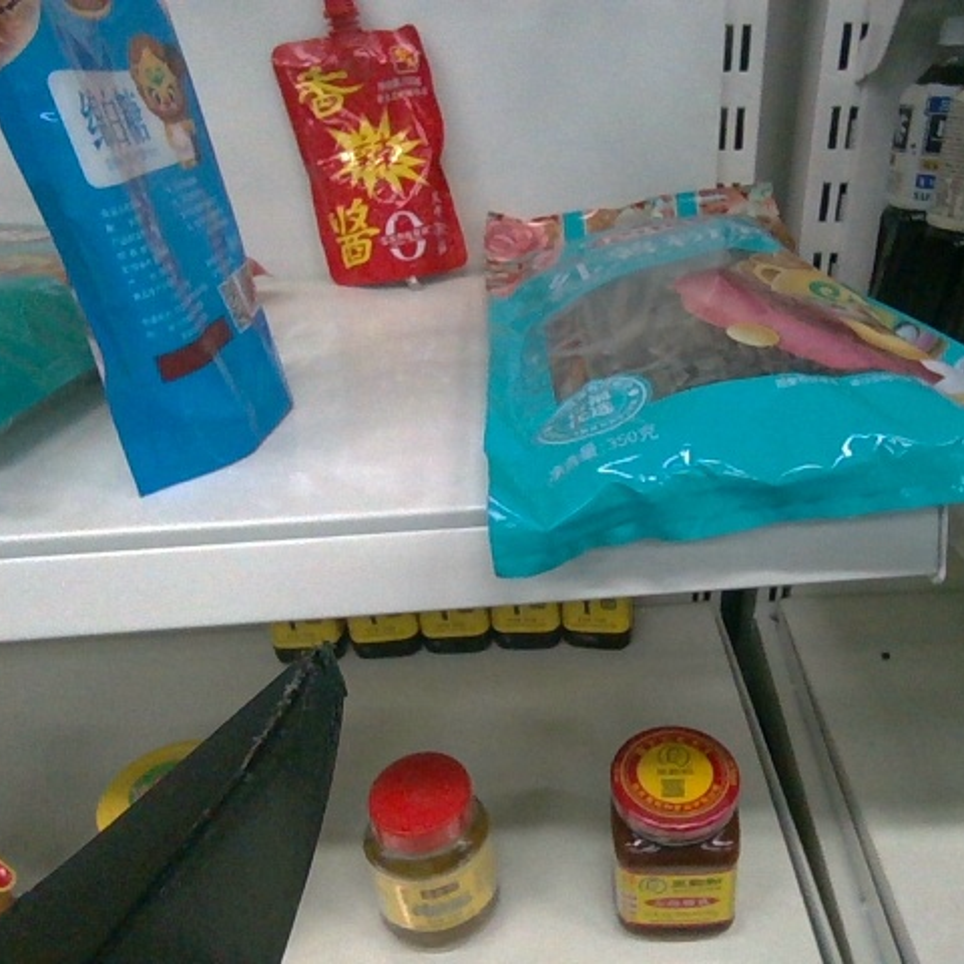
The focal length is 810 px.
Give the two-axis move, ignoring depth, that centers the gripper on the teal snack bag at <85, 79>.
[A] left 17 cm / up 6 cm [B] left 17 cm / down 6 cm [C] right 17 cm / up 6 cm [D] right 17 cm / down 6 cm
[A]
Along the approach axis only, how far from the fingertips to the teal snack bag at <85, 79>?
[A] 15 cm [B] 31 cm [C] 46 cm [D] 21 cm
[D]
